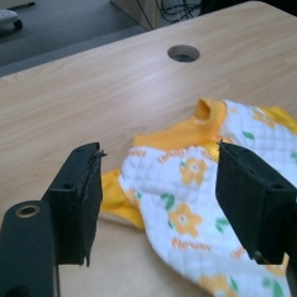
depth gap point (161, 29) vs point (194, 71) ... 76 mm
depth gap point (173, 52) vs point (47, 125) ... 107 mm
depth gap point (200, 115) vs point (63, 212) ... 235 mm
depth gap point (140, 51) vs the quilted bodice at (189, 198) ... 177 mm
estimated 3D distance, point (140, 51) to the quilted bodice at (189, 198) ... 267 mm
